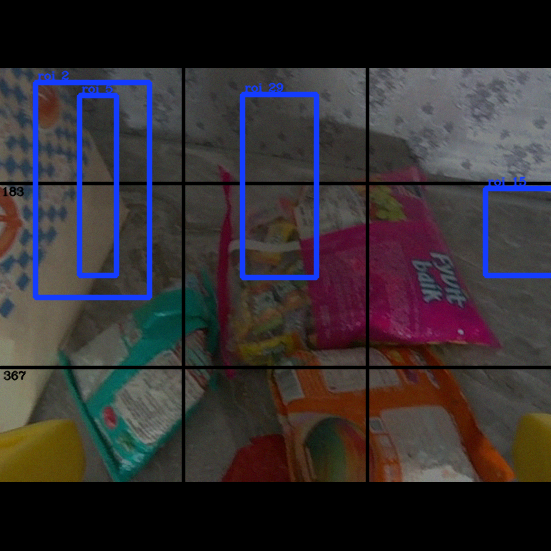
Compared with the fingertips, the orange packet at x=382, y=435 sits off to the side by 5.9 cm to the right.
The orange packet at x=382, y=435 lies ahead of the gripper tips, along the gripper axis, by 15.0 cm.
